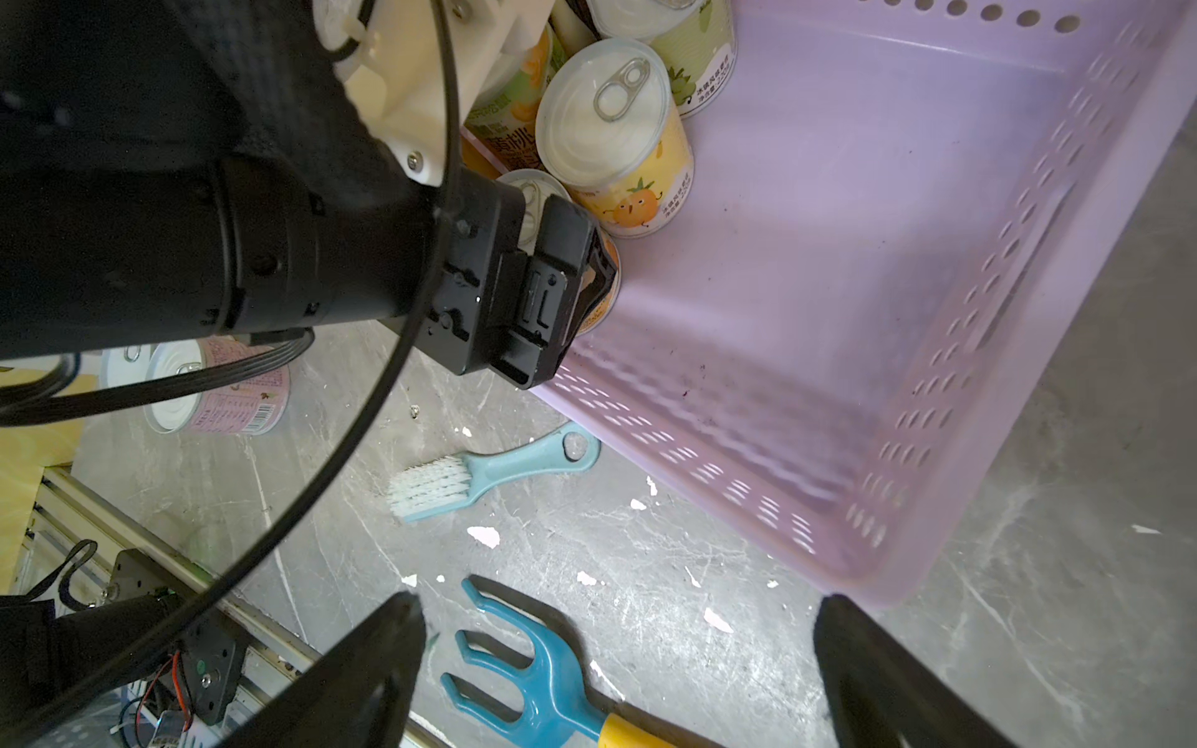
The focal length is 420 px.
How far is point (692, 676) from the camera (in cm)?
23.1
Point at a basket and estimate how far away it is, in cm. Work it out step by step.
Position in the image: (929, 149)
Edges: (691, 119), (1065, 329)
Apparent span = √((1065 − 691)² + (329 − 119)²) = 429 px
True span ≈ 21.2 cm
Depth = focal length × true span ÷ apparent span = 420 × 21.2 ÷ 429 = 20.8 cm
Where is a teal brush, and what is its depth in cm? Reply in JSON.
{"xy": [438, 487], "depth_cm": 28.5}
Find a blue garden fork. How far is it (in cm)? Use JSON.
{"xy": [558, 712], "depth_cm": 23.9}
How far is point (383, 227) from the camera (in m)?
0.128
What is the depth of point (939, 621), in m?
0.196
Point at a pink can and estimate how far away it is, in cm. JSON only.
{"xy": [239, 409], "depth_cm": 33.9}
